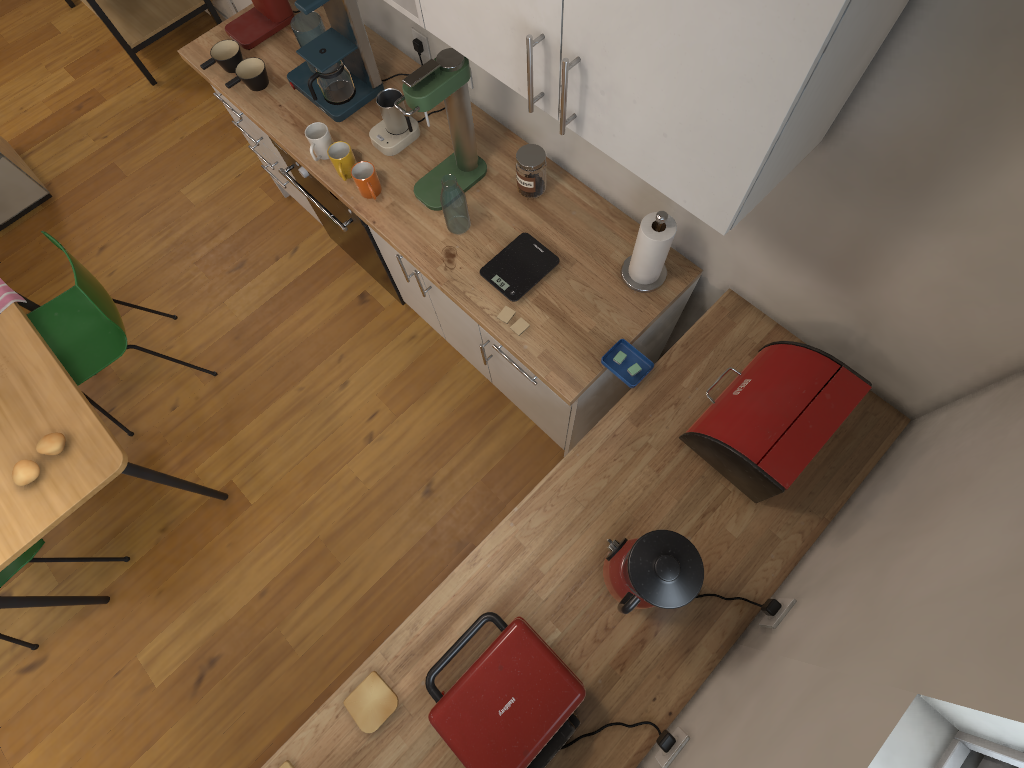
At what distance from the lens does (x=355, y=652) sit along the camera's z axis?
218.1cm

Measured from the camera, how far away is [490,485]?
2.398 metres

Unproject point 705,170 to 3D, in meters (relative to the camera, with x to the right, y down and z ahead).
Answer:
(0.350, -0.386, 0.964)

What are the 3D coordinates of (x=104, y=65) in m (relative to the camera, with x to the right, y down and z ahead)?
(-2.692, -2.104, 3.526)

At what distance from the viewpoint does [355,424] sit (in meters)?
2.535

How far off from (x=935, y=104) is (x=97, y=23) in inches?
195.01

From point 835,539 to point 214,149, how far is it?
144.58 inches

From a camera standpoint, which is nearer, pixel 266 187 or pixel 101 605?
pixel 101 605

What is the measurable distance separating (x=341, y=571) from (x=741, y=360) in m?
1.812

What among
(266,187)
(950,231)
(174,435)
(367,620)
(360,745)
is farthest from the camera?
(266,187)

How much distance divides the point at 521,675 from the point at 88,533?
2281 mm

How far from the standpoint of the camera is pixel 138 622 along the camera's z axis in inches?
89.19

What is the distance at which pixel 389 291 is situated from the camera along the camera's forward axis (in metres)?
2.626

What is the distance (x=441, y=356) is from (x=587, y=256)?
1.115 metres

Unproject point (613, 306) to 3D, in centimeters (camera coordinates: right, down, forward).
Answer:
(31.7, -24.2, 166.8)

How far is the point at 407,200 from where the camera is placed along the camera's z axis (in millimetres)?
1858

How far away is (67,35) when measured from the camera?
3653mm

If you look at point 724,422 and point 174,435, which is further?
point 174,435

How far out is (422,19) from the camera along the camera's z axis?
128.3 centimetres

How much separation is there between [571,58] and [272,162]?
2074 mm

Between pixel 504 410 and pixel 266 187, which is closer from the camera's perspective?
pixel 504 410

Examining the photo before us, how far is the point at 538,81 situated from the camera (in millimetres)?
1130

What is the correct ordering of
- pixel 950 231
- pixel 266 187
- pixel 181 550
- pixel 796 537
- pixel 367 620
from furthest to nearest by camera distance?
pixel 266 187, pixel 181 550, pixel 367 620, pixel 796 537, pixel 950 231
